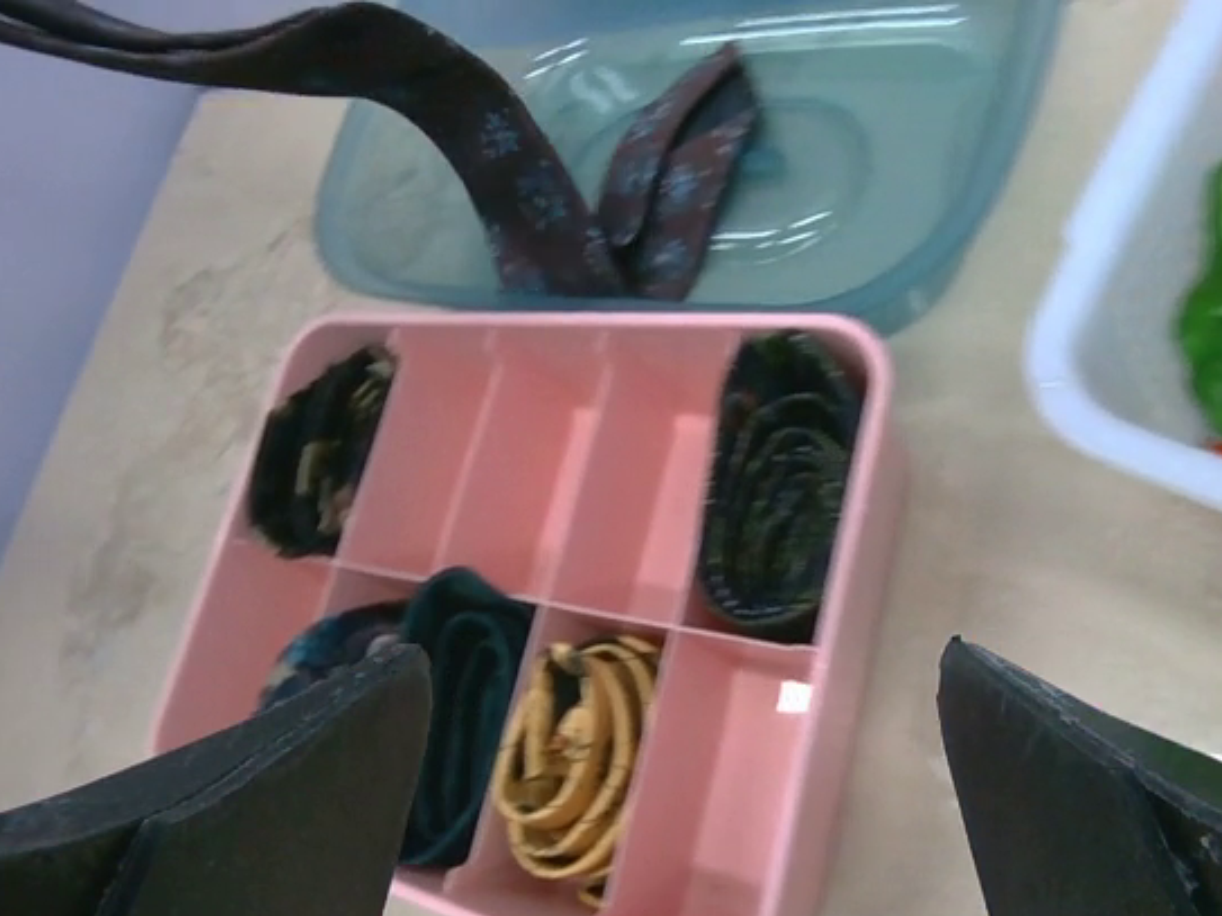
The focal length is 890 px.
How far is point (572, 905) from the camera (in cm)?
32.8
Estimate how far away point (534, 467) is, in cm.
41.4
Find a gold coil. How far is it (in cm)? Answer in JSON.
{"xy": [583, 755], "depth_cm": 31.3}
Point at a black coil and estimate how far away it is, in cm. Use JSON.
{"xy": [779, 473], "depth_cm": 32.5}
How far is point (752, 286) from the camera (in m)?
0.432
